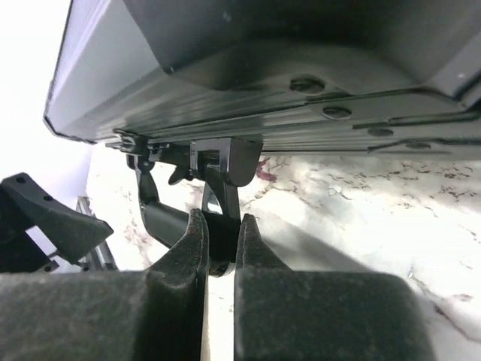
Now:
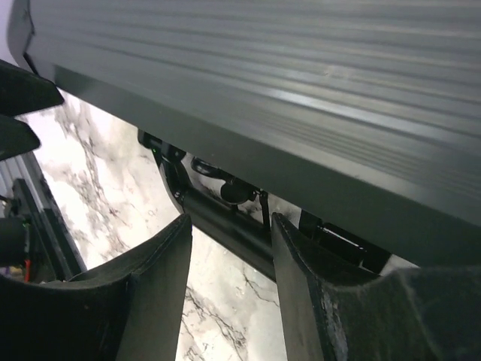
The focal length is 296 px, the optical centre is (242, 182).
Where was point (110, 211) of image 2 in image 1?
[142, 240]
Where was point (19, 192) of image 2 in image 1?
[90, 257]
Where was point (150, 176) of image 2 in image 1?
[163, 198]
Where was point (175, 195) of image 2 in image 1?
moved
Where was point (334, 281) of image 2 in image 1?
on the gripper
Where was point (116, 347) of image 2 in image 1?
on the gripper
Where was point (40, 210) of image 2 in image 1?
[103, 264]
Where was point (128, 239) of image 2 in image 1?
[154, 257]
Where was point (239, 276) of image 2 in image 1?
hidden
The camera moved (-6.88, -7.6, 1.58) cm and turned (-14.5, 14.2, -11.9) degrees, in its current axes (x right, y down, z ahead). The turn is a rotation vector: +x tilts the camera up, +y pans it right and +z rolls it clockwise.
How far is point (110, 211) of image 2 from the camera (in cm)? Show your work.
Match in image 1: (142, 240)
Lens distortion: small
Without the rotation = (142, 240) rotated by (14.5, -14.2, 11.9) degrees = (49, 134)
Parallax in y = 134 - 211 = -77 px
Pixels from centre = 134 - 182 = -48 px
Depth = (focal length * move down - pixels from centre * move ahead) / parallax = (296 * (-7.6) - (-48) * 1.58) / (-77) = (-2249.6 - (-75.84)) / (-77) = -2173.76 / (-77) = 28.2 cm
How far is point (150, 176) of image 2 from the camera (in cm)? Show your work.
Match in image 1: (163, 198)
Lens distortion: small
Without the rotation = (163, 198) rotated by (14.5, -14.2, 11.9) degrees = (80, 92)
Parallax in y = 92 - 176 = -84 px
Pixels from centre = 92 - 182 = -90 px
Depth = (focal length * move down - pixels from centre * move ahead) / parallax = (296 * (-7.6) - (-90) * 1.58) / (-84) = (-2249.6 - (-142.2)) / (-84) = -2107.4 / (-84) = 25.1 cm
